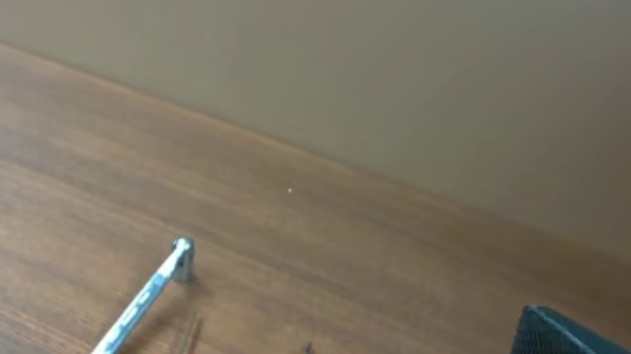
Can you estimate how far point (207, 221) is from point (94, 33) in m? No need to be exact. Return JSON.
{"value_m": 0.32}
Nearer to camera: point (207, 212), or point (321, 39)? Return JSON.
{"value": "point (207, 212)"}
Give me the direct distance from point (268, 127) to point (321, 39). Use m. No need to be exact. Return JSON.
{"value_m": 0.12}
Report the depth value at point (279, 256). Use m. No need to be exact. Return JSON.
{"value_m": 0.45}
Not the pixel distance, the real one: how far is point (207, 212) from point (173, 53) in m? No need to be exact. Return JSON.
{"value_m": 0.24}
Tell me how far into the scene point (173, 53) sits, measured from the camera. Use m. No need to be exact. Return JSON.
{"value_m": 0.63}
